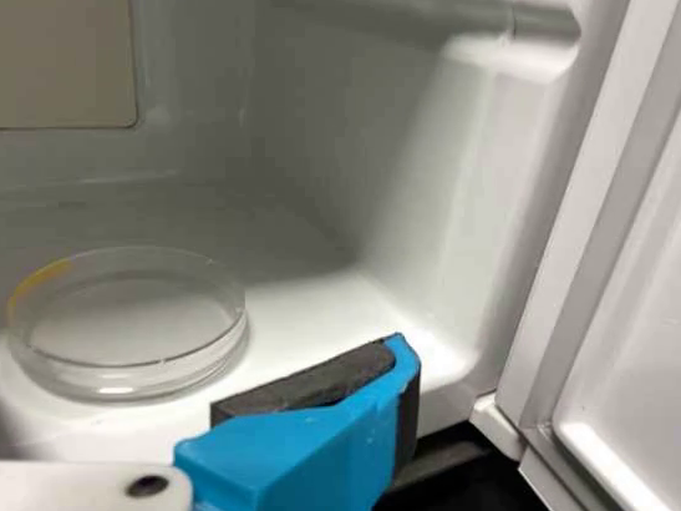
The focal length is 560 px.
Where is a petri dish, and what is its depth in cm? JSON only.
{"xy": [115, 323], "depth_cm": 25.8}
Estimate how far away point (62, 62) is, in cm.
37.2
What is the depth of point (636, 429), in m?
0.189
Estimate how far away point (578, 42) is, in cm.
18.6
